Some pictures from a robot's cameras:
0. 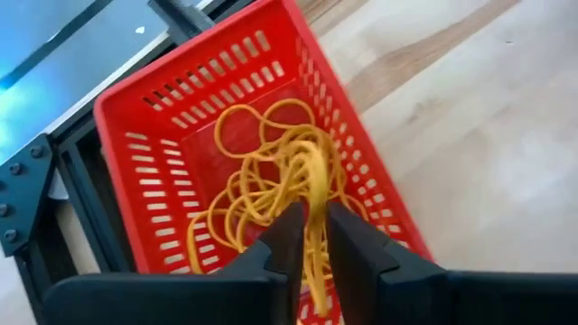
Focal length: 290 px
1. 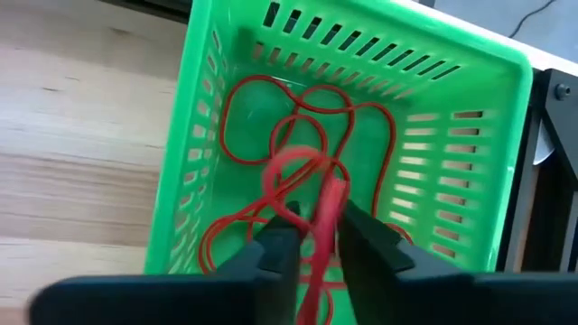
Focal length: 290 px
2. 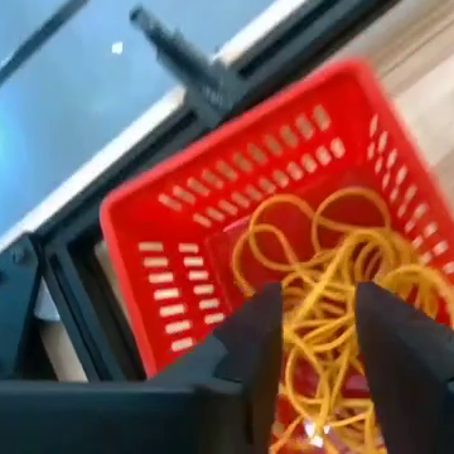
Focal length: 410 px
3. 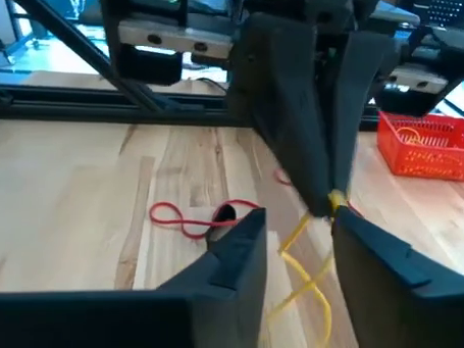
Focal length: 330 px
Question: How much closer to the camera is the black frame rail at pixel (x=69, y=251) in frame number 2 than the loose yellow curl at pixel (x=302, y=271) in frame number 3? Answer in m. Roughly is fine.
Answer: 0.10 m

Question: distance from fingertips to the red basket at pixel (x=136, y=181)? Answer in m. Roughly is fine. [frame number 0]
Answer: roughly 0.09 m

